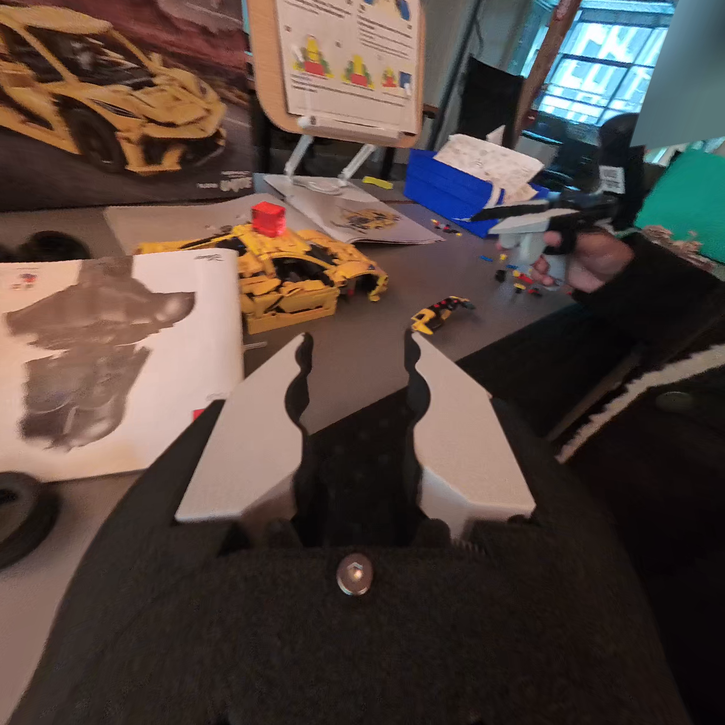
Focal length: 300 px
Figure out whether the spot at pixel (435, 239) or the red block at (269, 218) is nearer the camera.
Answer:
The red block at (269, 218).
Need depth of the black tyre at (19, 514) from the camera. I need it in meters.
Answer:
About 0.145 meters.
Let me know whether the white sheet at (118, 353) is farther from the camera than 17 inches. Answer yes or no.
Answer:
No.
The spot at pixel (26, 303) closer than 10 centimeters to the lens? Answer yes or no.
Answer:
No.
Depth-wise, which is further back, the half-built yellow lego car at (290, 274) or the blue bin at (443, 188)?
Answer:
The blue bin.
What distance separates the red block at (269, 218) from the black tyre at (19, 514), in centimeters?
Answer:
About 27.1 centimeters.
